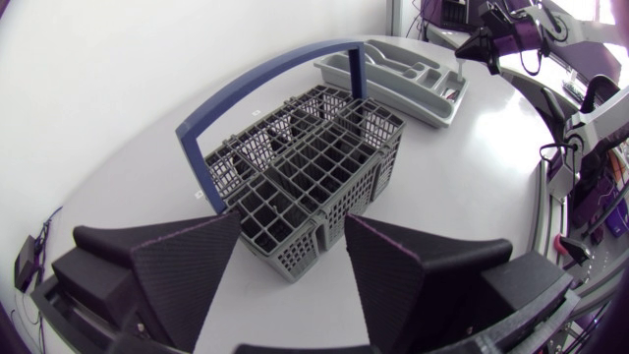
* **range to pixel (243, 58):** 691 mm
* **pixel (312, 96) observed depth:** 294 mm
* **estimated depth of pixel (185, 162):** 420 mm
* **real distance pixel (327, 126) to pixel (400, 64):** 467 mm
* **camera range to pixel (373, 27):** 1108 mm
